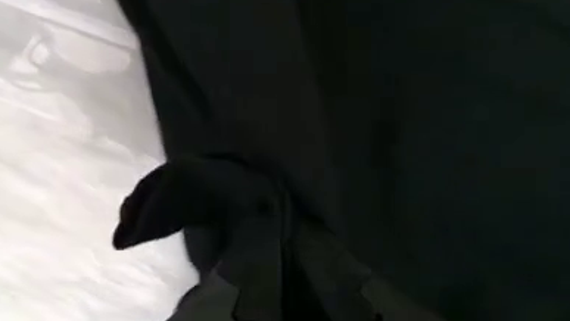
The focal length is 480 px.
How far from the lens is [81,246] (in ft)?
0.714

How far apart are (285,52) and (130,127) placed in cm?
8.5

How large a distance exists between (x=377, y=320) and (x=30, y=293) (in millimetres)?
204

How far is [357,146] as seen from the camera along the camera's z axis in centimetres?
22.3

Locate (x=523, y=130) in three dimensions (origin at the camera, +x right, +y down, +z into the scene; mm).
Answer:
(107, -14, 228)

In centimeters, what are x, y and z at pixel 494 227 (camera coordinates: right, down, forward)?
(8.9, 2.9, 21.6)

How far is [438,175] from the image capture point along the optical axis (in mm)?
220

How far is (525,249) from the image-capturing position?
215mm

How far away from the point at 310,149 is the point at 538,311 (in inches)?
4.51

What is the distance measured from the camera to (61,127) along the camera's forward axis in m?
0.231

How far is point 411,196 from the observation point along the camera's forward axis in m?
0.218

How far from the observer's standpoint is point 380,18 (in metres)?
0.241

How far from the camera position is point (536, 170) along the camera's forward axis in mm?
222

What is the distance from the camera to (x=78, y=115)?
0.232 m

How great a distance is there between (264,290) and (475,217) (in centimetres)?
17.0

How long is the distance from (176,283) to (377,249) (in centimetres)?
9.1

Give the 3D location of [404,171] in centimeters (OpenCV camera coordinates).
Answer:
(5.2, 0.5, 22.1)
